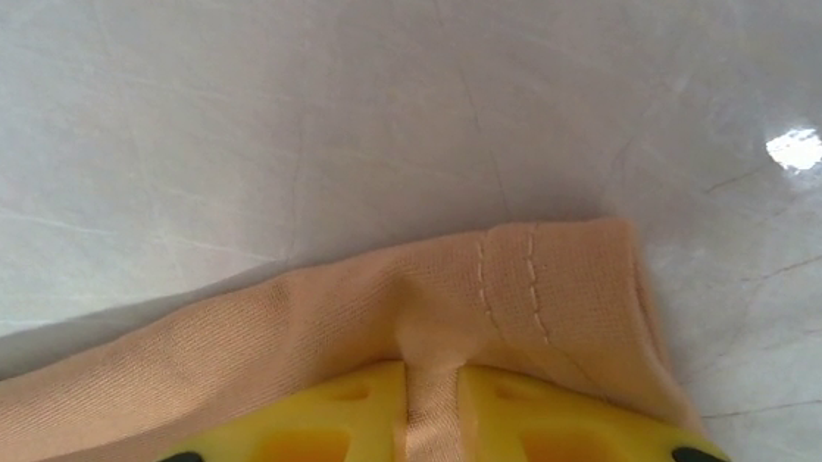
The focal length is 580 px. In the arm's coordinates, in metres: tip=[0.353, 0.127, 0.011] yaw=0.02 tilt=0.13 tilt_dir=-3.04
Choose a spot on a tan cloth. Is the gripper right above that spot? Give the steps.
Tan cloth: at (546, 302)
Spot straight below the gripper: (433, 390)
Error right in the image: about 0.015 m
Error up in the image: about 0.025 m
Image right, in the arm's axes = (cos(yaw), sin(yaw)) = (cos(0.02), sin(0.02)) = (1.000, 0.020)
Image up, in the arm's axes = (-sin(yaw), cos(yaw)) = (-0.020, 1.000)
Move = error right * image right + error up * image up = 0.015 * (1.000, 0.020) + 0.025 * (-0.020, 1.000) = (0.014, 0.025) m
New position = tip + move = (0.353, 0.127) + (0.014, 0.025) = (0.367, 0.152) m
Distance to move = sqrt(0.014^2 + 0.025^2) = 0.029 m
Lined up (within 0.02 m)? 0.029 >= 0.02, so no
